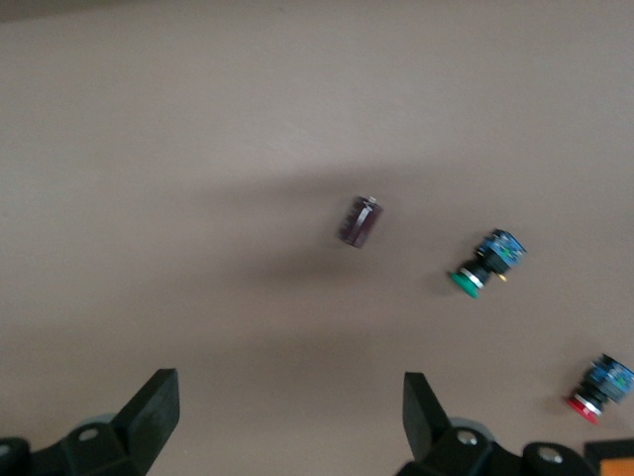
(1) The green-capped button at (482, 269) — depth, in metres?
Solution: Approximately 0.427 m.
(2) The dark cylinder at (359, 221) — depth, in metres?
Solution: Approximately 0.415 m.
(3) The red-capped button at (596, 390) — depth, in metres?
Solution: Approximately 0.463 m.
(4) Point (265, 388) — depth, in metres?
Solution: Approximately 0.483 m.
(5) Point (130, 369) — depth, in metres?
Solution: Approximately 0.478 m.
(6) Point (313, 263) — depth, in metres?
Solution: Approximately 0.449 m.
